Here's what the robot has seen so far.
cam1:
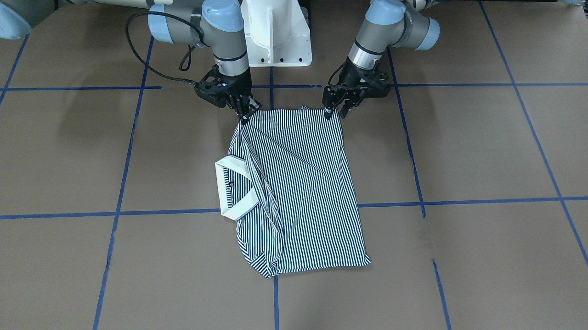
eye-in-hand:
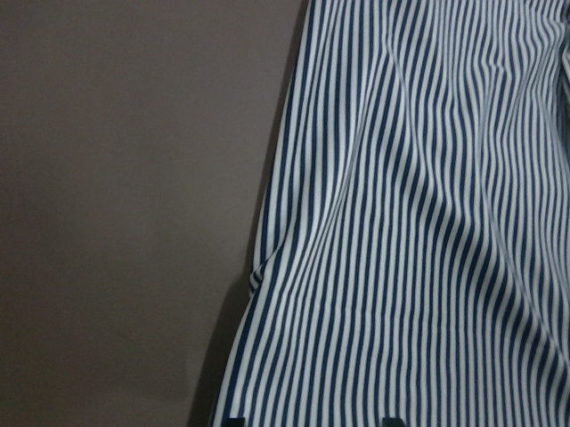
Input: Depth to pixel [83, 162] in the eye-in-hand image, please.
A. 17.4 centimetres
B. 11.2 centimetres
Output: A. 17.4 centimetres
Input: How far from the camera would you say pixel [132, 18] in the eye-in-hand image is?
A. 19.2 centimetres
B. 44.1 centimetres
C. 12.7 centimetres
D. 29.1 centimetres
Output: A. 19.2 centimetres
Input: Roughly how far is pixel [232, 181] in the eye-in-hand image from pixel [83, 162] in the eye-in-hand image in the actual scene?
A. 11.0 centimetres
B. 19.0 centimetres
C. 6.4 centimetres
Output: C. 6.4 centimetres
